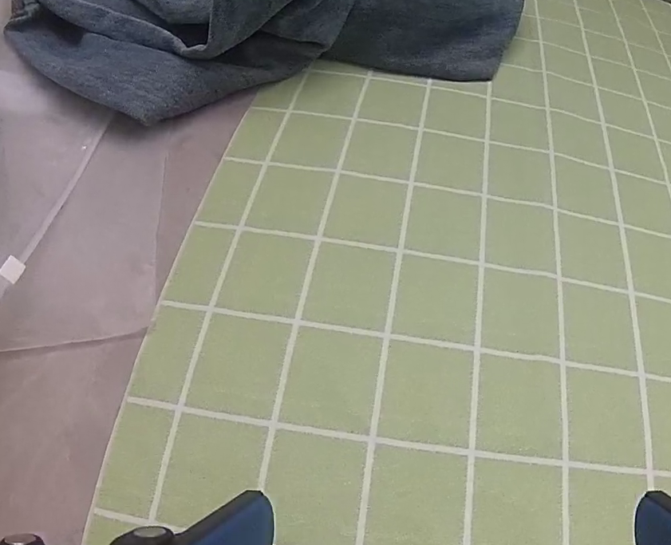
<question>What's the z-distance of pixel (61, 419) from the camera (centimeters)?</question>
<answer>21.9 centimeters</answer>
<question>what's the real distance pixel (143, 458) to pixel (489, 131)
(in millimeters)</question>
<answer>254 millimeters</answer>
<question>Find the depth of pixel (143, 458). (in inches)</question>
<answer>8.3 inches</answer>
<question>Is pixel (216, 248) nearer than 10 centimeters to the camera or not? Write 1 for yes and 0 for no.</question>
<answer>0</answer>
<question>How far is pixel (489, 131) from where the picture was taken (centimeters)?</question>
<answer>33.5 centimeters</answer>
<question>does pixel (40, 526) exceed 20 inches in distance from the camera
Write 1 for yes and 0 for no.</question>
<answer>0</answer>
